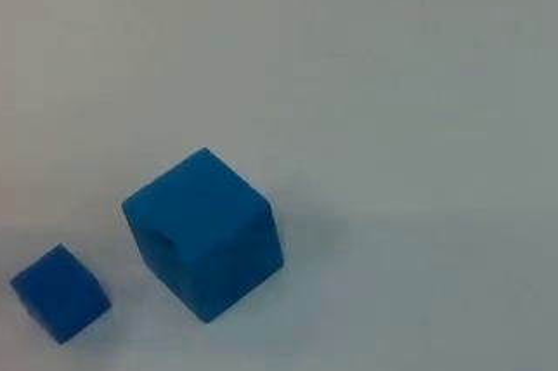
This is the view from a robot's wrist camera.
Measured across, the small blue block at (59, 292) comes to 31 millimetres.
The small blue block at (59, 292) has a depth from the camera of 476 millimetres.
